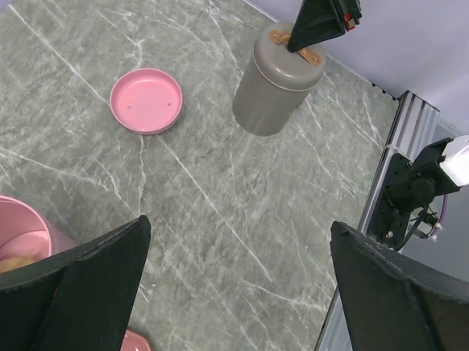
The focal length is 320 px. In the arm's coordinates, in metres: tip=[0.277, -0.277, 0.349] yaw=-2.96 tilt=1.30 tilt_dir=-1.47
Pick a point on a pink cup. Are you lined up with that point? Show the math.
Pink cup: pixel (19, 224)
Where the gripper would land if lowered vertically: (181, 291)
Gap right in the picture ~ -0.197 m
Gap up in the picture ~ 0.060 m
Picture right, in the arm's axes = (cos(yaw), sin(yaw)) = (cos(-2.96), sin(-2.96)) = (-0.984, -0.181)
Picture up, in the arm's axes = (-sin(yaw), cos(yaw)) = (0.181, -0.984)
Move = gap right * picture right + gap up * picture up = -0.197 * (-0.984, -0.181) + 0.060 * (0.181, -0.984) = (0.205, -0.023) m
Target = tip + move = (0.277, -0.277) + (0.205, -0.023) = (0.482, -0.300) m
Length of the move = sqrt(0.205**2 + (-0.023)**2) = 0.206 m
Lined up (within 0.02 m)? 0.206 >= 0.02, so no
